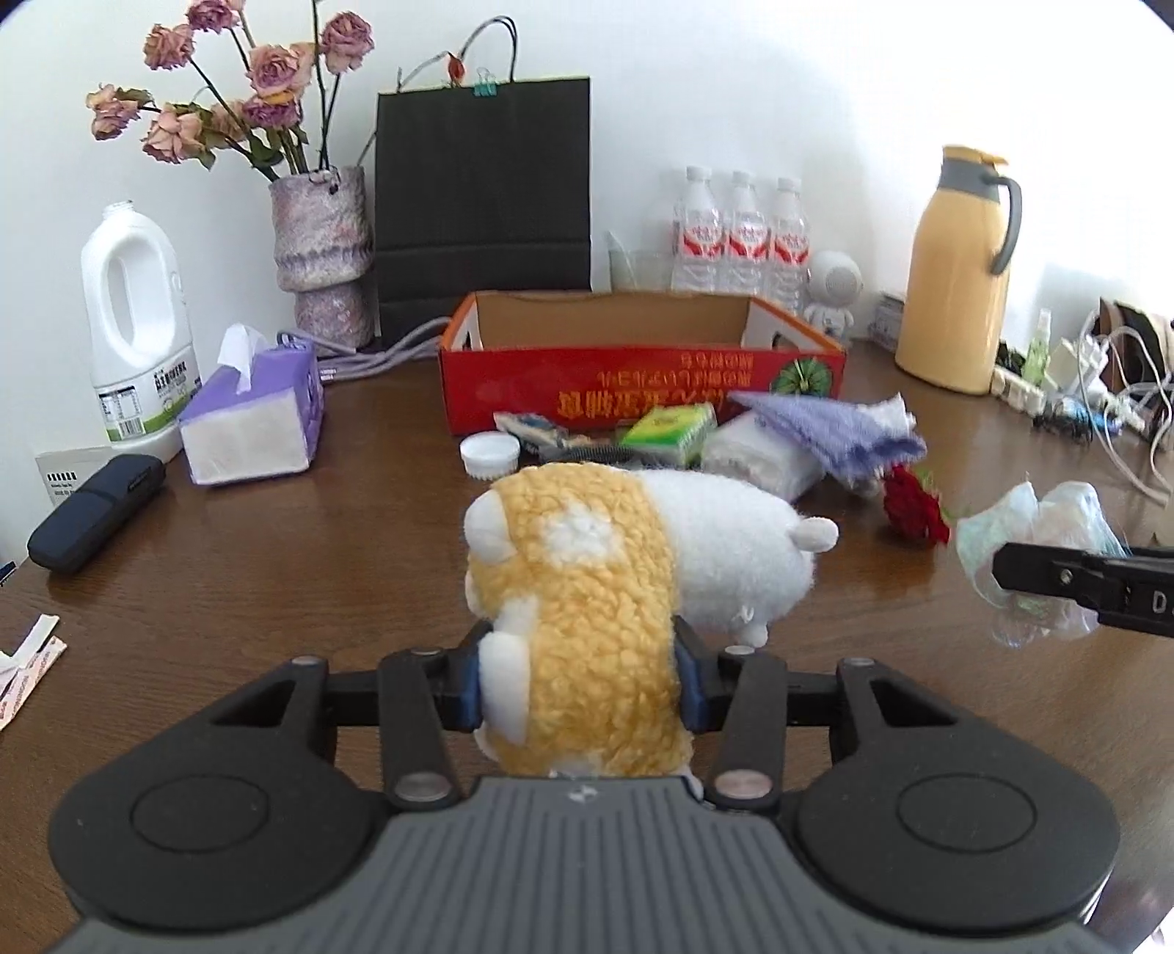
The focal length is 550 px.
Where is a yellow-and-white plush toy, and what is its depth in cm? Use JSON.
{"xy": [585, 558], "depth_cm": 11.3}
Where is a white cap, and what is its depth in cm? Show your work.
Position in the image: (491, 452)
Endpoints: (461, 456), (519, 456)
Span in pixels = 519 - 461 = 58 px
Actual span ≈ 3.9 cm
Depth = focal length · actual span / span in pixels = 550 · 3.9 / 58 = 37.0 cm
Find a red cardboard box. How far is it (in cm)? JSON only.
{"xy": [580, 359], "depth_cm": 39.4}
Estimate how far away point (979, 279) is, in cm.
49.2
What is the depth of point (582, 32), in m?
0.525
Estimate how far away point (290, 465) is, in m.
0.366
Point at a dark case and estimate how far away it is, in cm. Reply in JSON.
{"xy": [128, 475], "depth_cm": 31.7}
